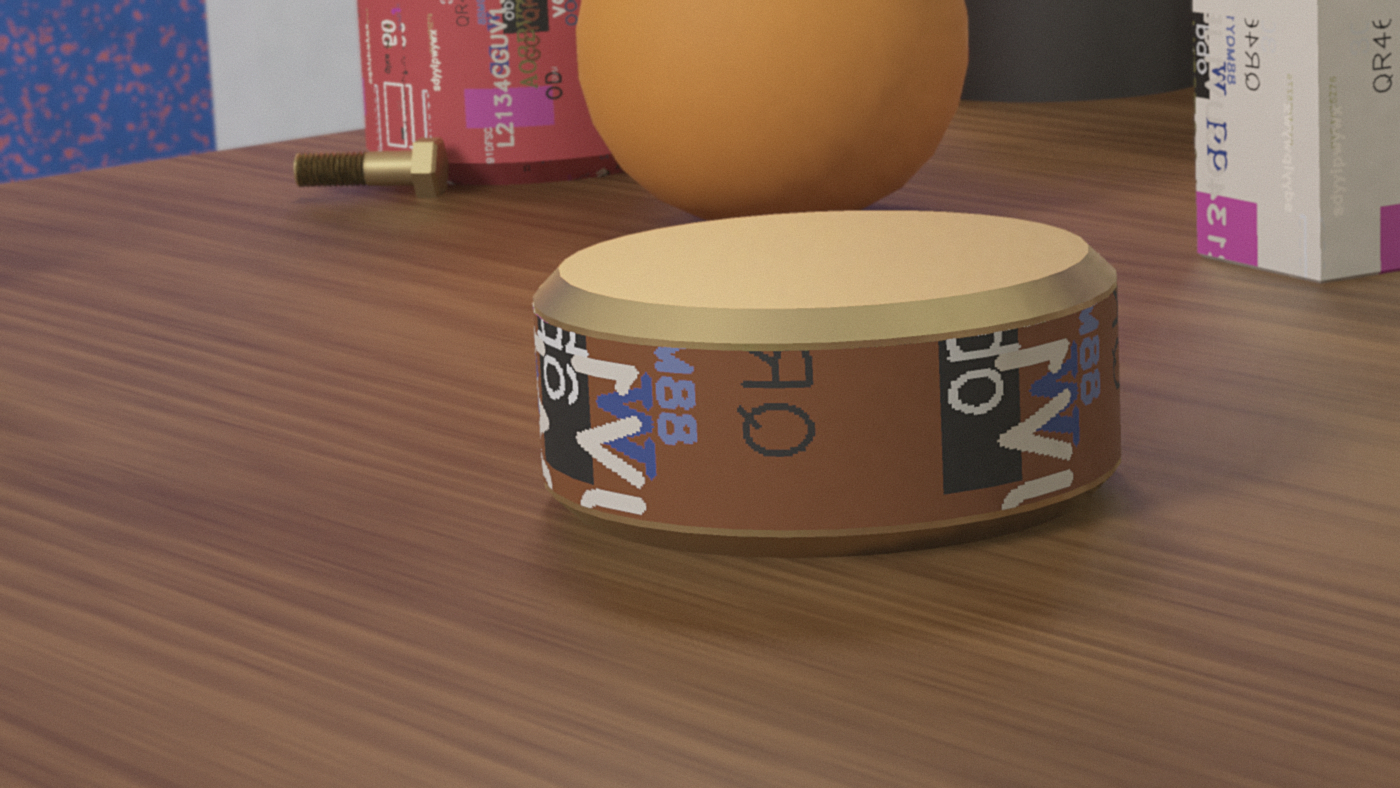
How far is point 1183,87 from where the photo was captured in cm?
94.4

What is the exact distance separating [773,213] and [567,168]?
0.325ft

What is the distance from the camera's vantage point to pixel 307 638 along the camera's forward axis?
0.489m

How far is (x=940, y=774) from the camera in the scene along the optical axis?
16.59 inches

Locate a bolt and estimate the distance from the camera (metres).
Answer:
(379,168), 0.834 metres

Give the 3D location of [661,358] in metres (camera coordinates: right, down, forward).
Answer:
(-0.005, -0.005, 0.513)

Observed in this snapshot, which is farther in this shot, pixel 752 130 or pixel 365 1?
pixel 365 1

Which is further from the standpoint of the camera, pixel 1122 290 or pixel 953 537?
pixel 1122 290

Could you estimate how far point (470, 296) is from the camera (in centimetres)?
71.7

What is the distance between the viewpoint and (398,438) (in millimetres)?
600

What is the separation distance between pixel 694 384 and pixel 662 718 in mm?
76

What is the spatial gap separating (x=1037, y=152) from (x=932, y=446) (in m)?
0.354

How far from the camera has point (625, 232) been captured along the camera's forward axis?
2.553 ft

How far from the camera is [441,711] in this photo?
454mm

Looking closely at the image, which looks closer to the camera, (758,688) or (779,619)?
(758,688)

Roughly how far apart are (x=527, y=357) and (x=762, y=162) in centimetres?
10.3

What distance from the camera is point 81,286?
747 mm

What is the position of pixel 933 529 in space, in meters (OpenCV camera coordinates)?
(0.032, 0.019, 0.513)
